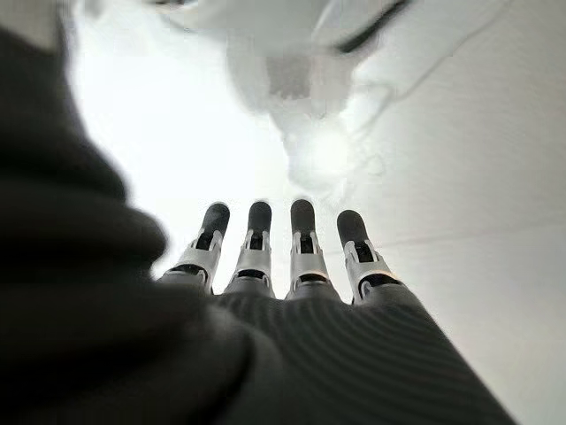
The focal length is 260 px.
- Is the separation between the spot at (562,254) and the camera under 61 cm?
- Yes.
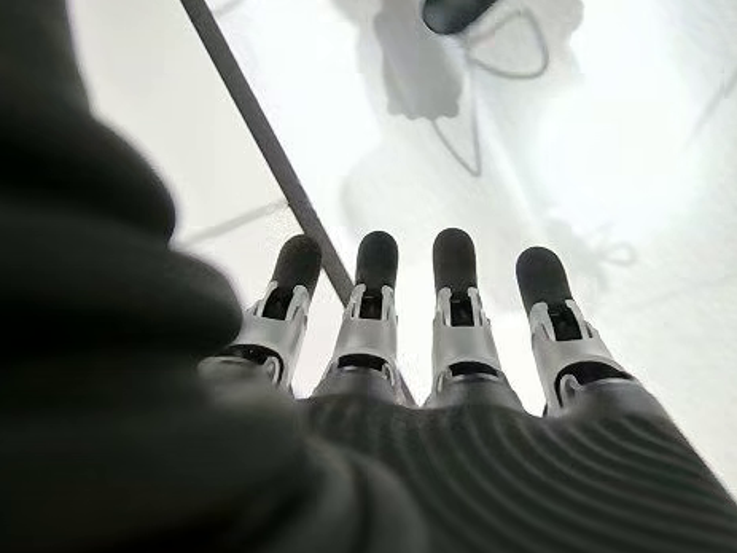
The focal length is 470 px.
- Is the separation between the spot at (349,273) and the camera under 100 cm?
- Yes.
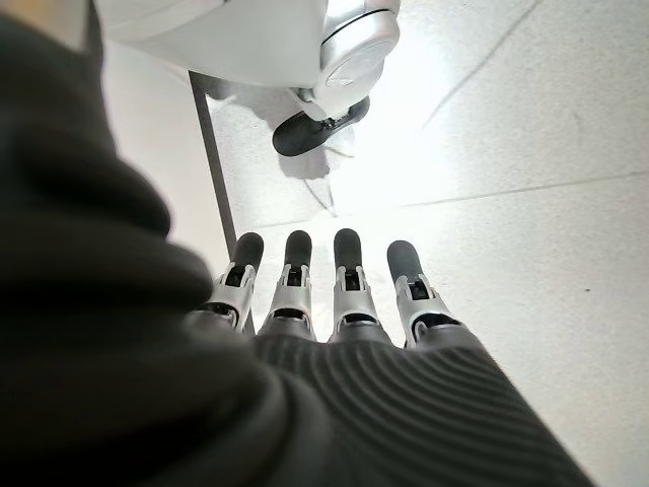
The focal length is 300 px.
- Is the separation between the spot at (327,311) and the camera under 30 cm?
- No.
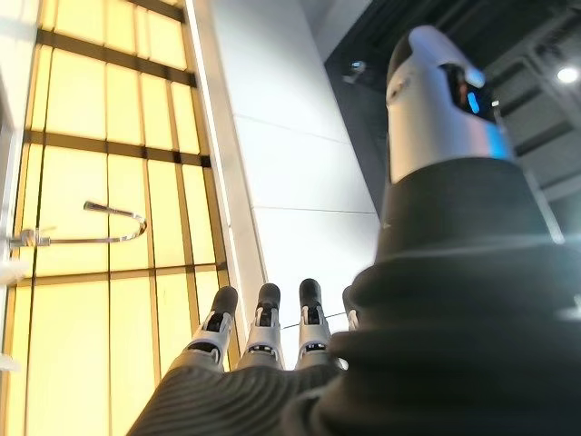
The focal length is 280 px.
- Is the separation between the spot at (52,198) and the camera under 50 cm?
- No.
